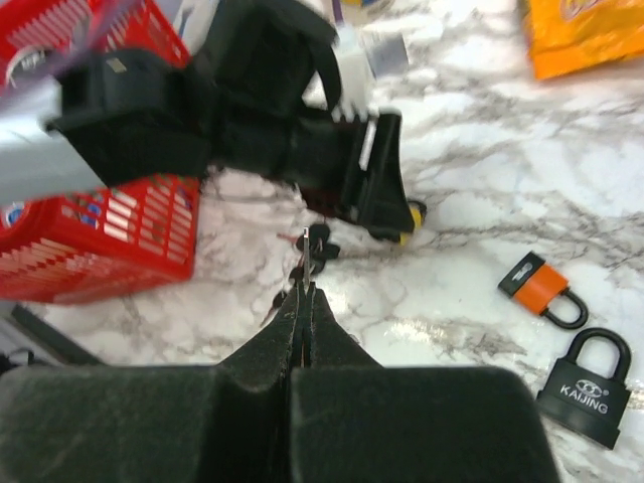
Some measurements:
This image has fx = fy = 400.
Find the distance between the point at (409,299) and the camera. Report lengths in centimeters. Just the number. 41.7
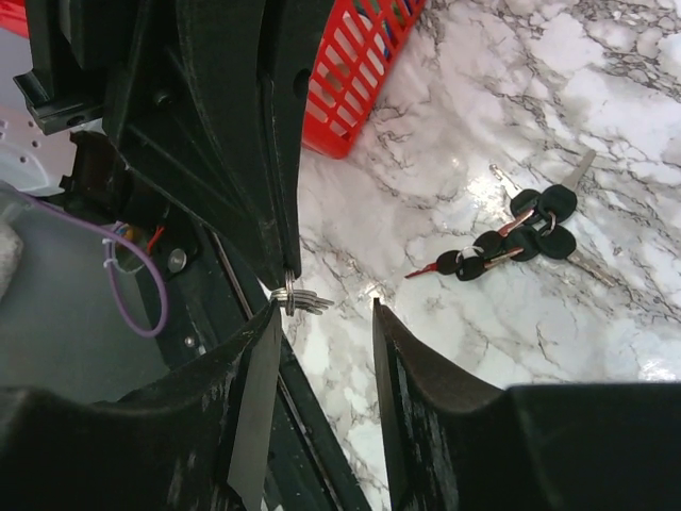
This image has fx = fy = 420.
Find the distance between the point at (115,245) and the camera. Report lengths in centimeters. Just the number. 58.4
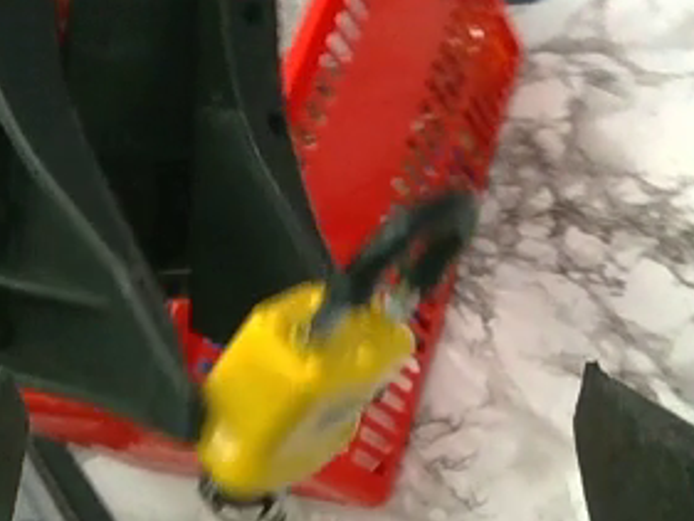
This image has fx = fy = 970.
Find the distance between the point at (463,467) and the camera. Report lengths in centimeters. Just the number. 60.1
